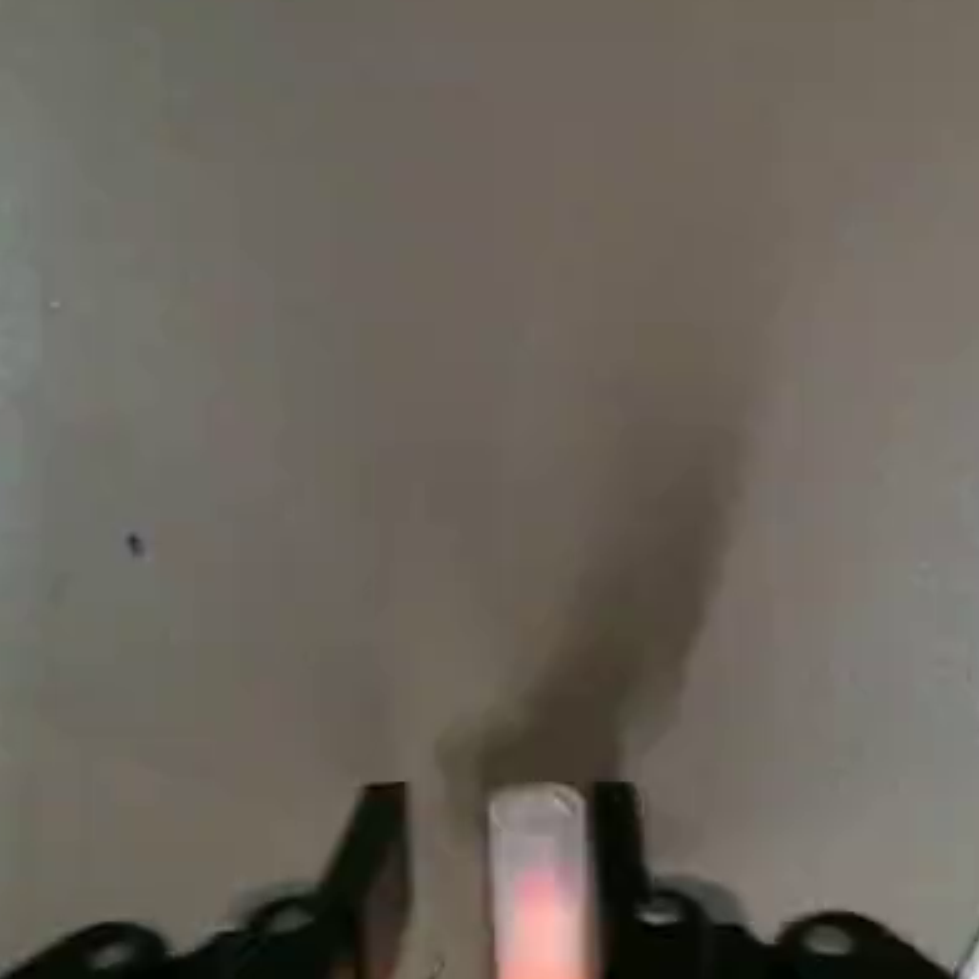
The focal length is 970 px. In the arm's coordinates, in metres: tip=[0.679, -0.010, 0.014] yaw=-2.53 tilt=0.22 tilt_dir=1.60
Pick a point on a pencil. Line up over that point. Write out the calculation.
Pencil: at (543, 935)
Spot straight below the gripper: (513, 793)
Gap right in the picture: about 0.005 m
Gap up in the picture: about -0.026 m
Picture right, in the arm's axes = (cos(yaw), sin(yaw)) = (cos(-2.53), sin(-2.53)) = (-0.819, -0.574)
Picture up, in the arm's axes = (-sin(yaw), cos(yaw)) = (0.574, -0.819)
Move = gap right * picture right + gap up * picture up = 0.005 * (-0.819, -0.574) + (-0.026) * (0.574, -0.819) = (-0.019, 0.018) m
New position = tip + move = (0.679, -0.010) + (-0.019, 0.018) = (0.660, 0.008) m
Length of the move = sqrt((-0.019)^2 + 0.018^2) = 0.026 m
Already lined up (within 0.02 m)? 0.026 >= 0.02, so no
